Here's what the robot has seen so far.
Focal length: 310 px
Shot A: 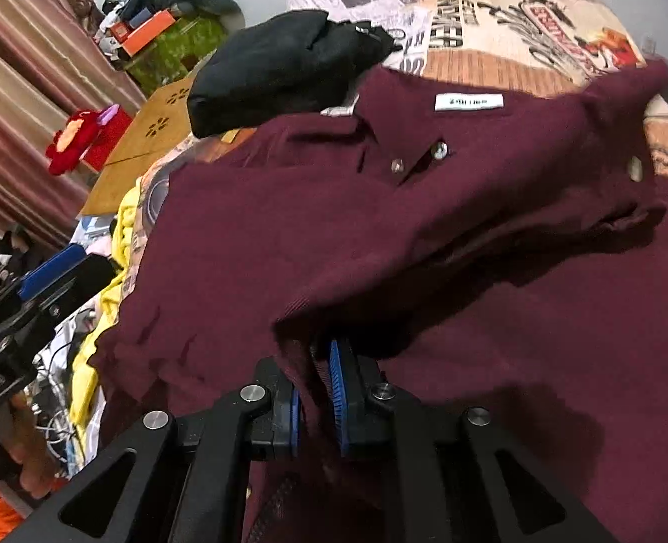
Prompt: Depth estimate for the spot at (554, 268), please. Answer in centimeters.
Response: Maybe 12.8 cm.

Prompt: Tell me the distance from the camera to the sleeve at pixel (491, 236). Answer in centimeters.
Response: 12.0 cm, roughly.

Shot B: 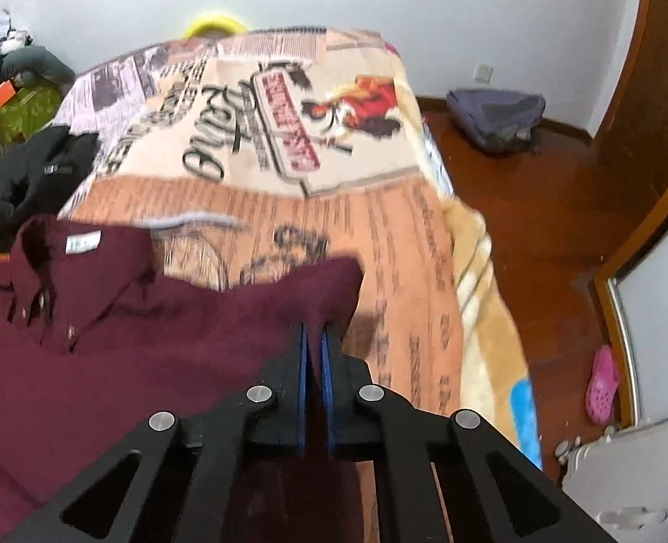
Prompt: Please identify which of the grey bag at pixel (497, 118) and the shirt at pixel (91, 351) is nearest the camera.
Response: The shirt, I think.

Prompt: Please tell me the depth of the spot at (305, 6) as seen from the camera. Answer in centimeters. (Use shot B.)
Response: I'd say 91.2 cm.

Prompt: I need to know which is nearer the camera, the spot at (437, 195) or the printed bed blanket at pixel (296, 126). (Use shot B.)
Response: The closer one is the spot at (437, 195).

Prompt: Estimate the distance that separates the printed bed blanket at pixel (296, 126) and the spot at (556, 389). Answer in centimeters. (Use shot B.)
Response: That's roughly 91.8 cm.

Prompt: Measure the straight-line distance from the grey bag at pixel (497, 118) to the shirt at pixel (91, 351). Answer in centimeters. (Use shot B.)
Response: I'd say 139.0 cm.

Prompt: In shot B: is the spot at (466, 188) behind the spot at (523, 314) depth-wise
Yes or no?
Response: yes

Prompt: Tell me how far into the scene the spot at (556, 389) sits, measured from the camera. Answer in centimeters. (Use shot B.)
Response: Roughly 66.4 cm.

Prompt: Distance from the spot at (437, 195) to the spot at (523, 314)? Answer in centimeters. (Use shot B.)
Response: 70.7 cm

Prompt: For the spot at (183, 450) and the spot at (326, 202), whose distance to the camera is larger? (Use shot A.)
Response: The spot at (326, 202) is further away.

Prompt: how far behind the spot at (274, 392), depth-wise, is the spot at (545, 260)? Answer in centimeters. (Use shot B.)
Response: Around 81.1 cm deeper.

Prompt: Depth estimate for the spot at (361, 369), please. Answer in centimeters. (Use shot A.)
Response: Roughly 9.3 cm.

